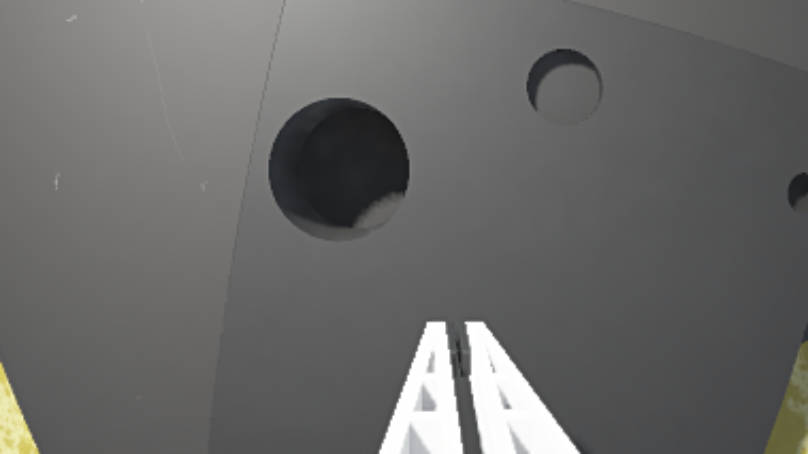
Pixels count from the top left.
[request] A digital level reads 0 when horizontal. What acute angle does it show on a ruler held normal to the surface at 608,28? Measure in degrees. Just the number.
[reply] 90
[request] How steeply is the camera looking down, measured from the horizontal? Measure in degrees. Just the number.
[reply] 82
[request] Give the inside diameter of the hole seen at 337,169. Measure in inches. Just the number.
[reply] 1.8
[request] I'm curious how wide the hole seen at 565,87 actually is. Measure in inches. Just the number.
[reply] 0.9
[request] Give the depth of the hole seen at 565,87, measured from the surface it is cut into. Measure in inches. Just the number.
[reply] 0.2
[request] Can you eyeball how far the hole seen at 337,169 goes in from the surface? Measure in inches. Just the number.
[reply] 1.5
